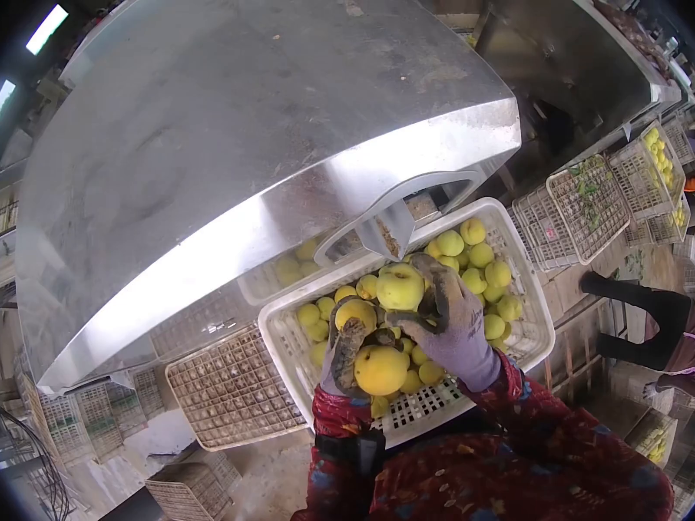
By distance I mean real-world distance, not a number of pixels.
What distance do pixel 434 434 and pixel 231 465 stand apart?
1914 millimetres

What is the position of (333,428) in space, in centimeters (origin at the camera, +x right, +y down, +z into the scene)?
(-2.1, 21.4, 29.2)

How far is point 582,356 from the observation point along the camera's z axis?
43.80 inches

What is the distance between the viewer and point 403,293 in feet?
0.90

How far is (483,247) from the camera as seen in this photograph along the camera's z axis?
0.56 m

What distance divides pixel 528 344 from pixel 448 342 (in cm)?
38.0

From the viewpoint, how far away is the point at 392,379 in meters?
0.29

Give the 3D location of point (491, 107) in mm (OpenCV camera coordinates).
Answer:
(115, -127, 169)

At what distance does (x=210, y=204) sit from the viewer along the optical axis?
0.544 ft

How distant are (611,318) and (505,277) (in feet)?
5.23

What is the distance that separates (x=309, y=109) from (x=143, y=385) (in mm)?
2477

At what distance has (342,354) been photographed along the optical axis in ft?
0.95

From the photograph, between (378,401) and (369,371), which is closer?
(369,371)

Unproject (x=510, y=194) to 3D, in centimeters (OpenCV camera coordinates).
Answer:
(72.4, -30.5, 101.0)

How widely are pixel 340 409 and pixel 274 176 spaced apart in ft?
0.92

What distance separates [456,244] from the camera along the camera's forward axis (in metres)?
0.55

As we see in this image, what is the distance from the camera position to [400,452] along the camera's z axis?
0.44 meters

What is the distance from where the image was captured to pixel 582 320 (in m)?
1.13

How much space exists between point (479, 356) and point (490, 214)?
13.44 inches
